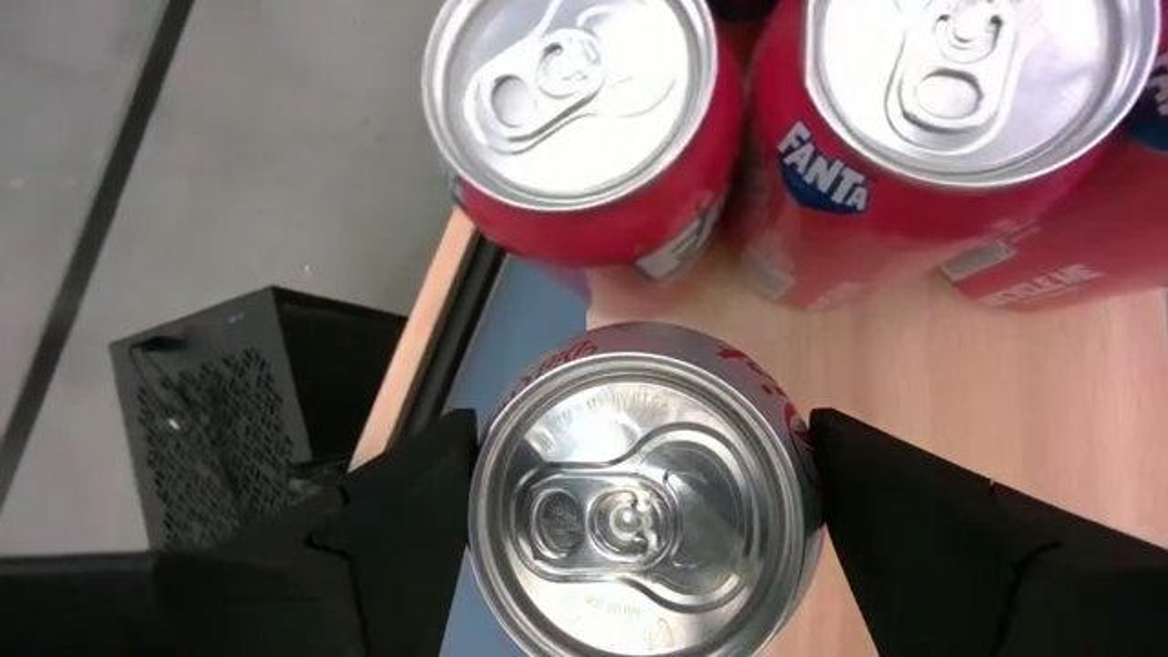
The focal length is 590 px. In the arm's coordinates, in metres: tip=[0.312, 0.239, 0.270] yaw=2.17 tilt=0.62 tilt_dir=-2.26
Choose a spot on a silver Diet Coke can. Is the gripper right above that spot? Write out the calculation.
Silver Diet Coke can: at (639, 484)
Going straight down, the gripper lands at: (643, 437)
Gap right in the image ≈ 0.001 m
Gap up in the image ≈ -0.009 m
Image right, in the arm's axes = (cos(yaw), sin(yaw)) = (cos(2.17), sin(2.17)) = (-0.564, 0.826)
Image up, in the arm's axes = (-sin(yaw), cos(yaw)) = (-0.826, -0.564)
Move = gap right * image right + gap up * image up = 0.001 * (-0.564, 0.826) + (-0.009) * (-0.826, -0.564) = (0.007, 0.006) m
New position = tip + move = (0.312, 0.239) + (0.007, 0.006) = (0.319, 0.245) m
Distance to move = sqrt(0.007^2 + 0.006^2) = 0.009 m
Lined up (within 0.02 m)? 0.009 < 0.02, so yes
